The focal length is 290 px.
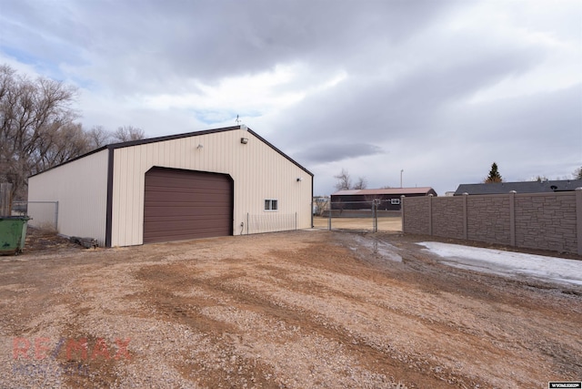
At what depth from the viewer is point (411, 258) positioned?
922cm

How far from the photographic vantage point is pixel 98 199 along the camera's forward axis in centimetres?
1075

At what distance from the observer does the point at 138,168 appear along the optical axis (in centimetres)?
1111

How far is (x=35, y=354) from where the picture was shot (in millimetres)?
2973

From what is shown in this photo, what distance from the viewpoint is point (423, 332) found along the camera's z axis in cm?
371

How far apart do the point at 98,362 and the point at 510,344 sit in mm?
4535

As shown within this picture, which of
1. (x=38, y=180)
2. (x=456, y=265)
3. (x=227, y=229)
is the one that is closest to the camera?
(x=456, y=265)

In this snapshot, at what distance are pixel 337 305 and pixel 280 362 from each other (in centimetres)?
187

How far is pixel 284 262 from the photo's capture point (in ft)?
25.9

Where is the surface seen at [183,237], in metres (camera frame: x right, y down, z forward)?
(-4.78, 1.90, 12.90)

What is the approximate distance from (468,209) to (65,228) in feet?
60.7

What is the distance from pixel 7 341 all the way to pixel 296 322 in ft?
10.9

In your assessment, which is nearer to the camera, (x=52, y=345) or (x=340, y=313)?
(x=52, y=345)

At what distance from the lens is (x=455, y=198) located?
46.0 ft

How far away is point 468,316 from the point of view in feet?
14.2

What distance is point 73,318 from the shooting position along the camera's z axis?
3.92 metres

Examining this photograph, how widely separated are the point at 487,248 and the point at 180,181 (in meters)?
12.8

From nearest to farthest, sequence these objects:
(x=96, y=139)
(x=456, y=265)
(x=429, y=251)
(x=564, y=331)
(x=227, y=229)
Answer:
(x=564, y=331), (x=456, y=265), (x=429, y=251), (x=227, y=229), (x=96, y=139)

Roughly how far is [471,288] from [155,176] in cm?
1127

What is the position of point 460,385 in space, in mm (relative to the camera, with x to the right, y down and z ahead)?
(1514, 1705, 2594)

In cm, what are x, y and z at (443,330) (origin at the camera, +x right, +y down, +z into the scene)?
(199, 177, 379)

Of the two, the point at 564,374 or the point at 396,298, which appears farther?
the point at 396,298

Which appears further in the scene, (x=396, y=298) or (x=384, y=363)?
(x=396, y=298)
